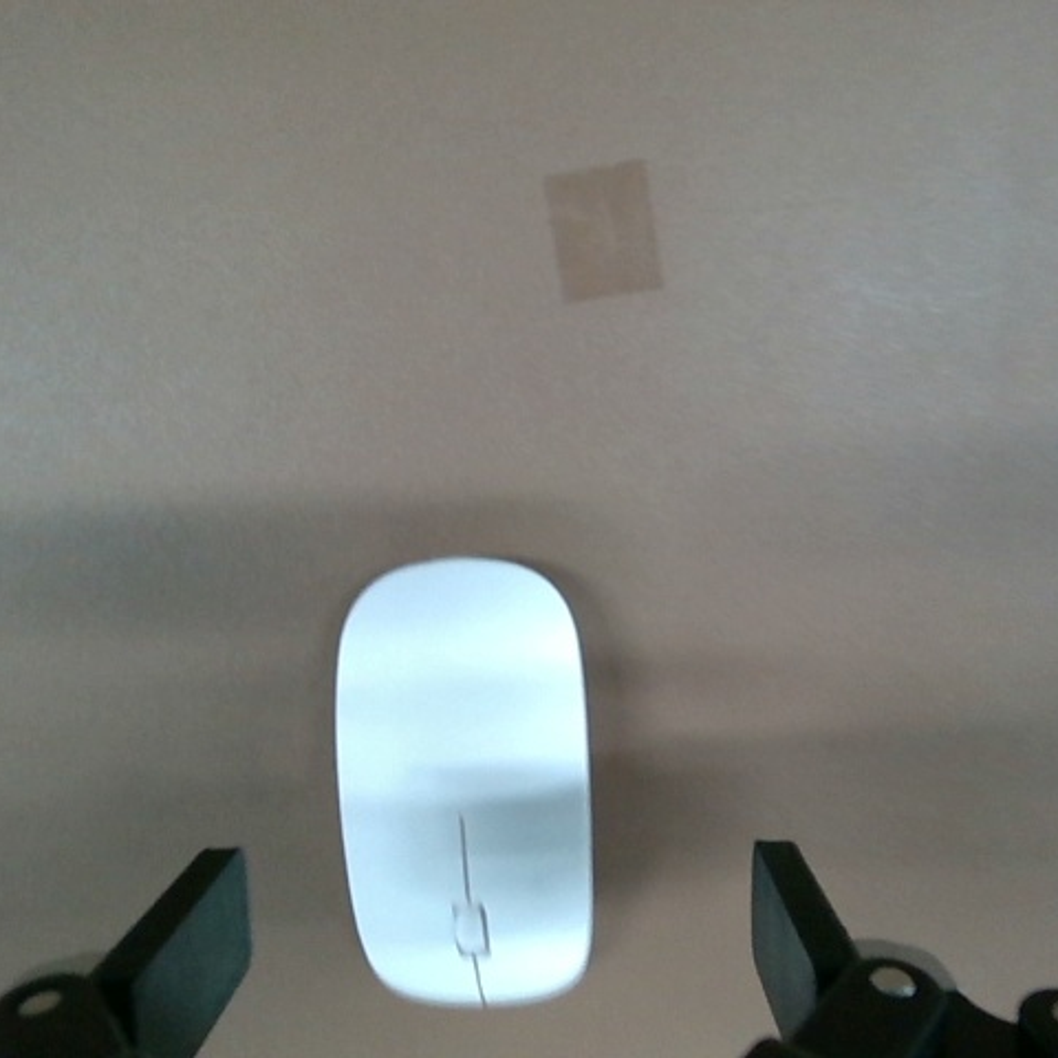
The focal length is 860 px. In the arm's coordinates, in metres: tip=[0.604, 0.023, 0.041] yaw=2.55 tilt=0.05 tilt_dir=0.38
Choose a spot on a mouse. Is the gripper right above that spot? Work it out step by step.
Mouse: at (459, 772)
Spot straight below the gripper: (517, 787)
Error right in the picture ≈ -0.014 m
Error up in the picture ≈ 0.004 m
Picture right, in the arm's axes = (cos(yaw), sin(yaw)) = (cos(2.55), sin(2.55)) = (-0.830, 0.558)
Picture up, in the arm's axes = (-sin(yaw), cos(yaw)) = (-0.558, -0.830)
Move = error right * picture right + error up * picture up = -0.014 * (-0.830, 0.558) + 0.004 * (-0.558, -0.830) = (0.009, -0.011) m
New position = tip + move = (0.604, 0.023) + (0.009, -0.011) = (0.613, 0.012) m
Distance to move = sqrt(0.009^2 + (-0.011)^2) = 0.014 m
Lined up (within 0.02 m)? 0.014 < 0.02, so yes
